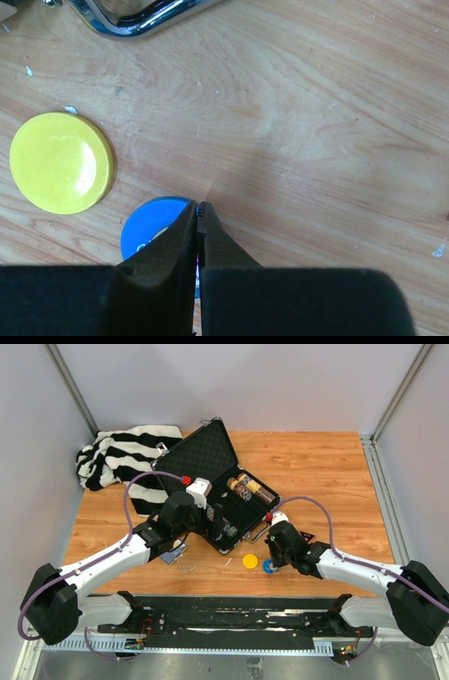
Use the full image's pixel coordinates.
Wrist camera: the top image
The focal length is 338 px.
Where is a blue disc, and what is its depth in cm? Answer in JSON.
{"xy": [152, 224], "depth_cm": 16.3}
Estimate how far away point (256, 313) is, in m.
0.03
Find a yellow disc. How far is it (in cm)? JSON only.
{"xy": [62, 163], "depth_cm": 16.0}
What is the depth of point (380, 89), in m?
0.15
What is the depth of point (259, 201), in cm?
16.2
